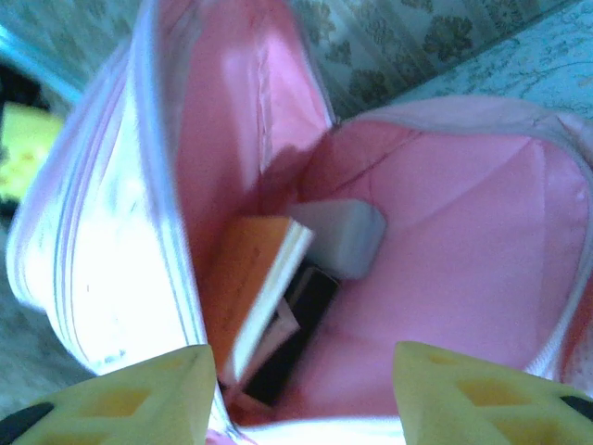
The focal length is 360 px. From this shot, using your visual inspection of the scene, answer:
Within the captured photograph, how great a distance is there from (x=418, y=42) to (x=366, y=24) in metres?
0.080

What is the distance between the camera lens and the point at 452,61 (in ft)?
1.726

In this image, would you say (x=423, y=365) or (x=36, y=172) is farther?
(x=36, y=172)

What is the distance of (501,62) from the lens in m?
0.431

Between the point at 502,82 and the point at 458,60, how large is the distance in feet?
0.399

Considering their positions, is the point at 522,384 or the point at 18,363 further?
the point at 18,363

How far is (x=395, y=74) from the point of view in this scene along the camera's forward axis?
22.55 inches

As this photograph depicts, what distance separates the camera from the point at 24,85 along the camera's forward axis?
29.6cm

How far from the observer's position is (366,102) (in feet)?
2.077

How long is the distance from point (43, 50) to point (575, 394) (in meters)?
0.948

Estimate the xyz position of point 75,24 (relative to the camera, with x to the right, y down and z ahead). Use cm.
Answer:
(-40.7, -35.9, 65.1)

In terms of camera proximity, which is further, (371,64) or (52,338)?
(52,338)

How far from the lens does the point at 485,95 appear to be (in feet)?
1.389

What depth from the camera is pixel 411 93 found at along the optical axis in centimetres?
53.8

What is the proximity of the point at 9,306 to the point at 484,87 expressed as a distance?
0.818 meters

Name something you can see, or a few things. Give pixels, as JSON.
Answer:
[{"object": "book", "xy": [255, 287]}]

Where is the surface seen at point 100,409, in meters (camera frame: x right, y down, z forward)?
(-0.037, 0.035, 0.066)

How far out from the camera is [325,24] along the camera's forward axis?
535mm
